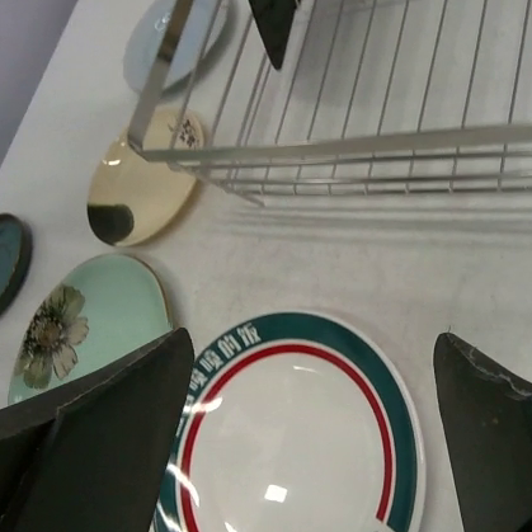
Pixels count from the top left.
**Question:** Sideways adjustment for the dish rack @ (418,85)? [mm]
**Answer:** right: 70 millimeters

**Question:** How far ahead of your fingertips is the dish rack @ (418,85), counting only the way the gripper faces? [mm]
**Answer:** around 279 millimeters

